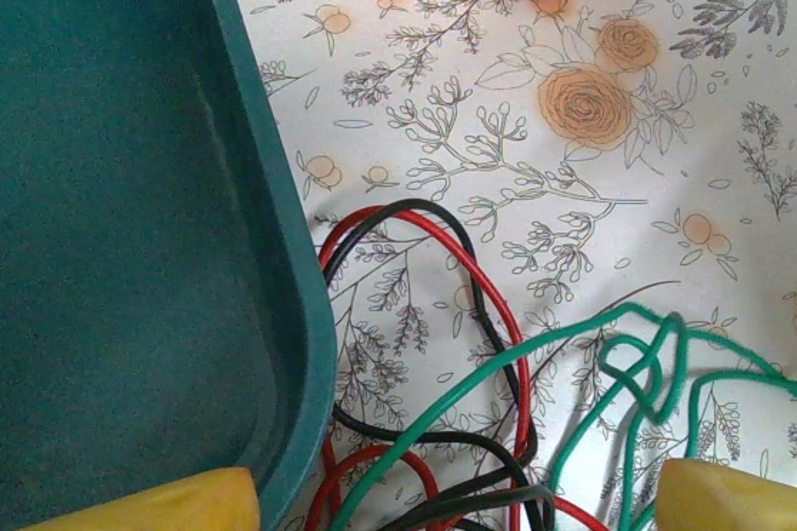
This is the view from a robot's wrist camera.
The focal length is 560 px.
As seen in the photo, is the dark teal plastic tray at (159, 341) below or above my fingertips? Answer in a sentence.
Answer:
In the photo, the dark teal plastic tray at (159, 341) is above the fingertips.
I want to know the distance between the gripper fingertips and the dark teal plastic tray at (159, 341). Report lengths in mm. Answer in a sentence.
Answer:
That's about 114 millimeters.
